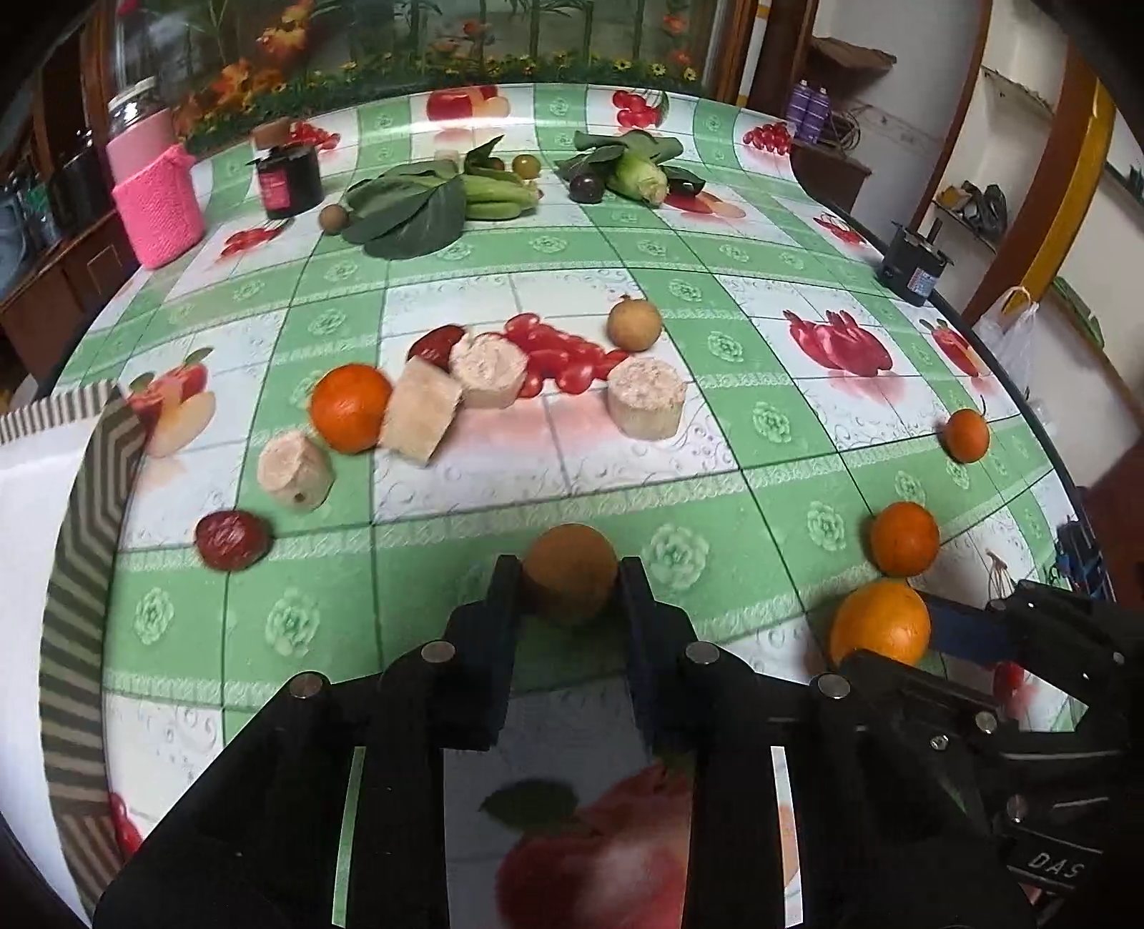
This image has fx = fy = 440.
> On which side should I place a label so it sits over the red date, right or left?
Left.
> From the camera's view, which of left or right makes the statement 'the red date lies to the ___ of the small round brown fruit located at (569, 561)' true?
Left.
